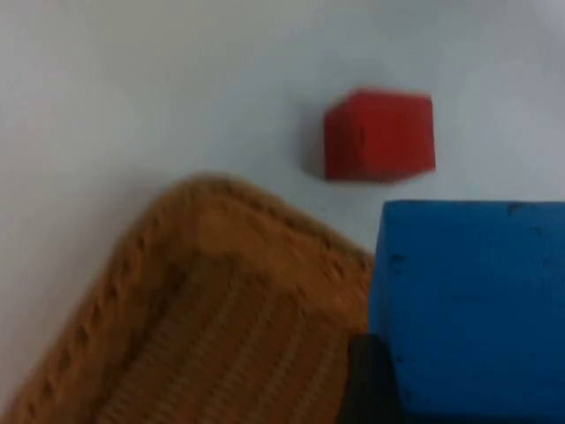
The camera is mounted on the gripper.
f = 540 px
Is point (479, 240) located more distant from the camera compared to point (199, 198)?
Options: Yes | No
No
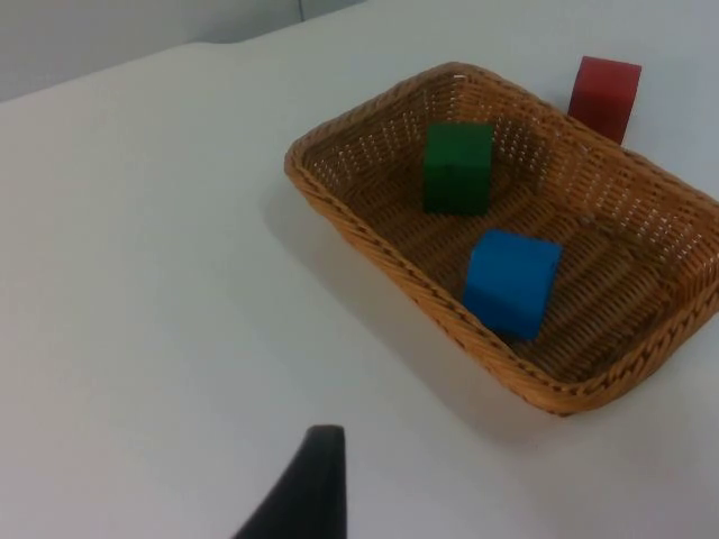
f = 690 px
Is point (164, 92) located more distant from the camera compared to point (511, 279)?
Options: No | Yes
Yes
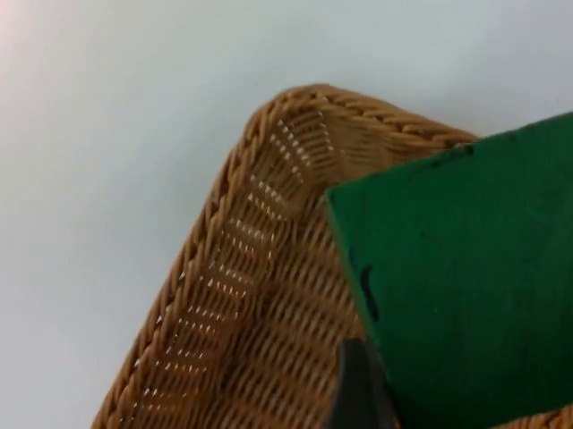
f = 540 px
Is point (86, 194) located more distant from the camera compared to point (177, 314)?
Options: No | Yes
Yes
